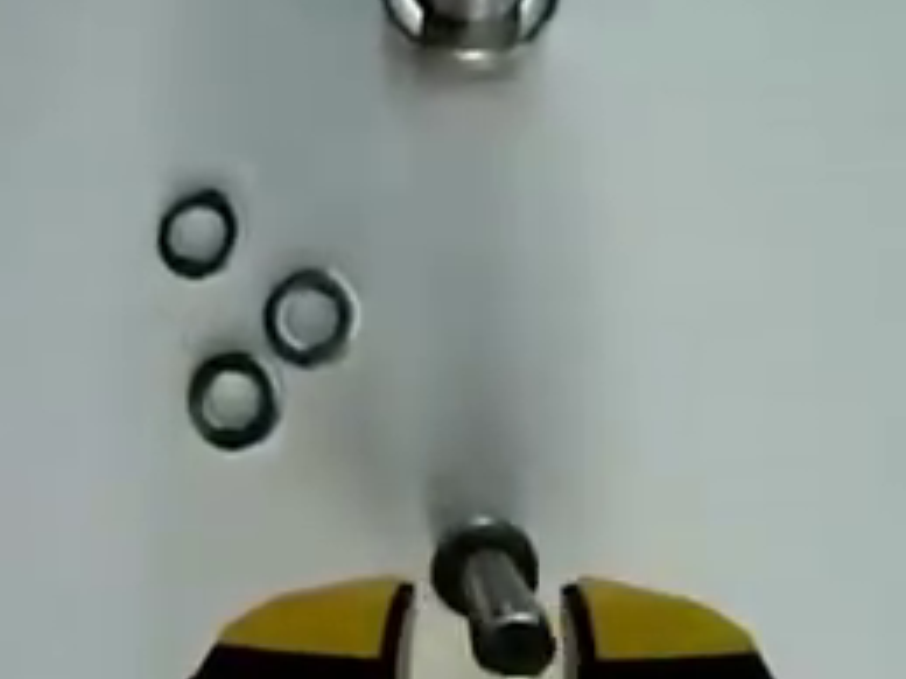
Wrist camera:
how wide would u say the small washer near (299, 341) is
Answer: The small washer near (299, 341) is approximately 1.9 cm in width.
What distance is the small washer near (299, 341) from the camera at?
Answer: The distance from the camera to the small washer near (299, 341) comes out to 14.1 cm.
